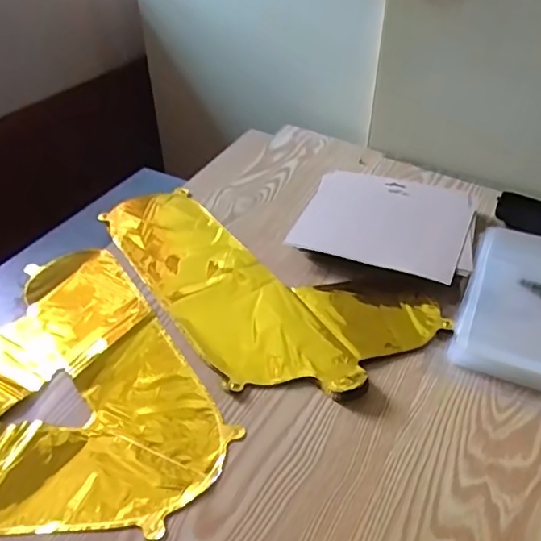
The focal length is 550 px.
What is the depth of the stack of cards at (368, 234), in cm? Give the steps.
Opposite edges: (306, 205), (465, 244)
Real span ≈ 20.1 cm
Span in the image = √((465 - 306)² + (244 - 205)²) = 164 px
Distance from the camera = focal length · real span / span in the image = 550 · 20.1 / 164 = 67.4 cm
